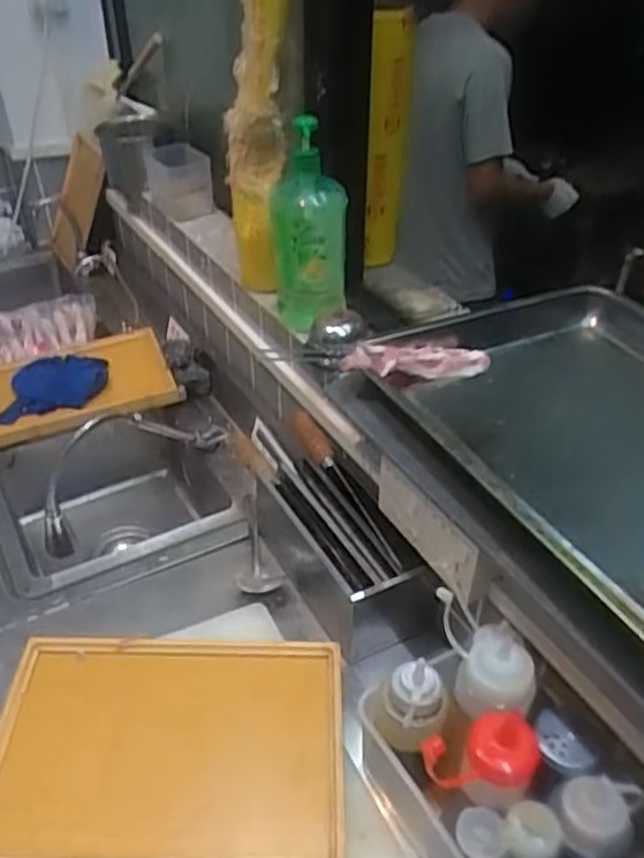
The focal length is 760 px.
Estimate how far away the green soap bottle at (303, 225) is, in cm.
105.1
